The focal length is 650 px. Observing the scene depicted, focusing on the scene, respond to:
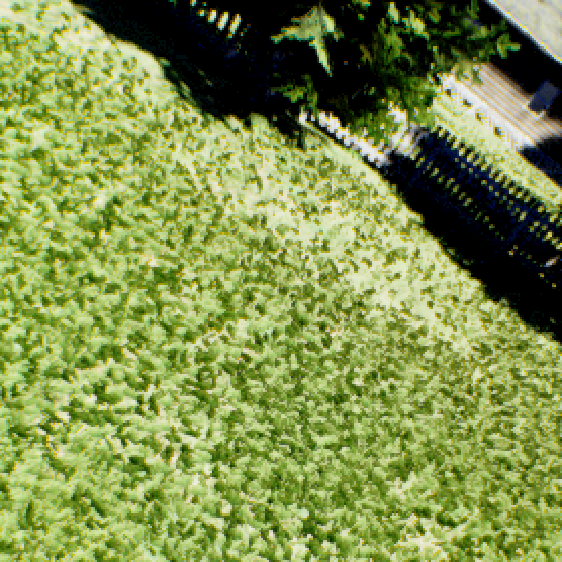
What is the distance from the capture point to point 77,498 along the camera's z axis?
3.38 metres

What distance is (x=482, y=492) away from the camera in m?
5.80

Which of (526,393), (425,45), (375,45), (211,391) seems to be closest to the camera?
(211,391)

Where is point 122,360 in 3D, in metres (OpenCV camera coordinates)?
(-1.10, 0.59, 4.52)

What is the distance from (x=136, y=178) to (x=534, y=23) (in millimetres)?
30660

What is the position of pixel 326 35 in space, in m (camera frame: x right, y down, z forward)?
(0.63, -3.07, 9.41)

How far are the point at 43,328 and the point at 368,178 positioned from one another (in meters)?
9.25

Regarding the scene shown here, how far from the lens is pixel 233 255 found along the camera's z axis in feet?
22.2

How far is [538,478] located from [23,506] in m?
5.65

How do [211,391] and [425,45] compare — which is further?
[425,45]

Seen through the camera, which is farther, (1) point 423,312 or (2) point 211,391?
(1) point 423,312

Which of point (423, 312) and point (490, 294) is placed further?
point (490, 294)

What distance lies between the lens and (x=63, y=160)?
6.41 meters

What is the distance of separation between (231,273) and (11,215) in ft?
6.79

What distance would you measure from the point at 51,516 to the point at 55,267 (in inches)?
86.0

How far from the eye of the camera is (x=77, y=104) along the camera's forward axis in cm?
755

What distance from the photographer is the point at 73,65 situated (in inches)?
332

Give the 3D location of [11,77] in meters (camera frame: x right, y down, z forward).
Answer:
(-2.65, -1.89, 7.12)

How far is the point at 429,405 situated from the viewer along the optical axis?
6696mm

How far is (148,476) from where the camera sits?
379cm

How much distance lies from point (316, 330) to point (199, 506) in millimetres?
3117

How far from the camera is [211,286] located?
6.09m

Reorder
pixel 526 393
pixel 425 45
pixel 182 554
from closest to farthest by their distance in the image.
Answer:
pixel 182 554
pixel 526 393
pixel 425 45
